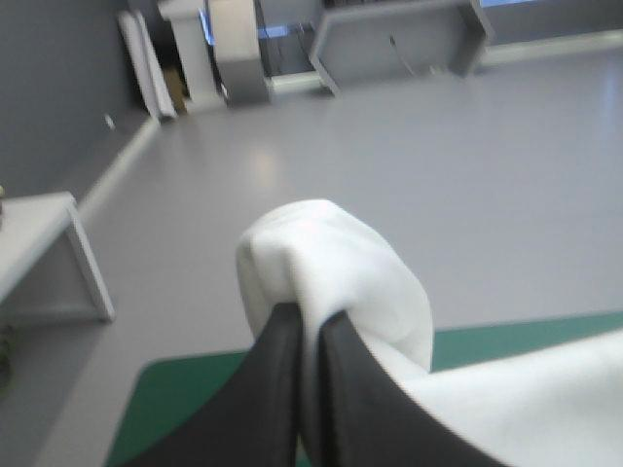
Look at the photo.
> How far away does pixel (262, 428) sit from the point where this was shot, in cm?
Looks like 6.7 centimetres.
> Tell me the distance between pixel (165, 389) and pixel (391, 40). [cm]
About 292.6 centimetres, straight-line.
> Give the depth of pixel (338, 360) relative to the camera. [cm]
Roughly 8.8 centimetres from the viewpoint.
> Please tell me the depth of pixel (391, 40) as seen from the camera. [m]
Close to 3.200 metres.
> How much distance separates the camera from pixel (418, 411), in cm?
Its depth is about 7.3 centimetres.
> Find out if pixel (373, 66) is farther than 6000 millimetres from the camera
No
